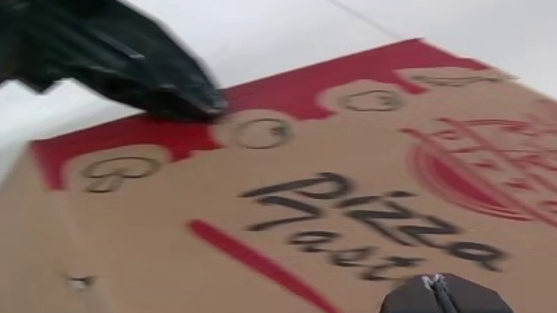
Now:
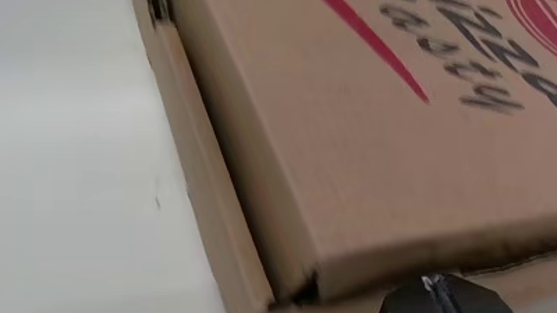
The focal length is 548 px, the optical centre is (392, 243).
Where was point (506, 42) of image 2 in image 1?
[421, 219]
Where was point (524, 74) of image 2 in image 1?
[446, 247]
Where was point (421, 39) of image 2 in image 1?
[333, 255]
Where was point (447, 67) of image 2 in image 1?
[364, 274]
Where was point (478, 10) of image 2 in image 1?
[387, 197]
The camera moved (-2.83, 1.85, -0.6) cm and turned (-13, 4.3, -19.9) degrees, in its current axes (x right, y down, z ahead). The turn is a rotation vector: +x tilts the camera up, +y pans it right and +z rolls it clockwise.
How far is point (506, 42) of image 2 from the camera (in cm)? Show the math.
Same point in image 1: (421, 219)
Lens distortion: small
Without the rotation = (421, 219) rotated by (13, -4.3, 19.9) degrees = (409, 98)
Parallax in x = 409 - 506 = -97 px
Pixels from centre = 409 - 392 = 17 px
Depth = (focal length · move right - pixels from centre · move ahead) / parallax = (548 · (-2.83) - 17 · (-0.6)) / (-97) = (-1550.84 - (-10.2)) / (-97) = -1540.64 / (-97) = 15.9 cm
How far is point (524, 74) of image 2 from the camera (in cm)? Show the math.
Same point in image 1: (446, 247)
Lens distortion: small
Without the rotation = (446, 247) rotated by (13, -4.3, 19.9) degrees = (423, 135)
Parallax in x = 423 - 524 = -101 px
Pixels from centre = 423 - 392 = 31 px
Depth = (focal length · move right - pixels from centre · move ahead) / parallax = (548 · (-2.83) - 31 · (-0.6)) / (-101) = (-1550.84 - (-18.6)) / (-101) = -1532.24 / (-101) = 15.2 cm
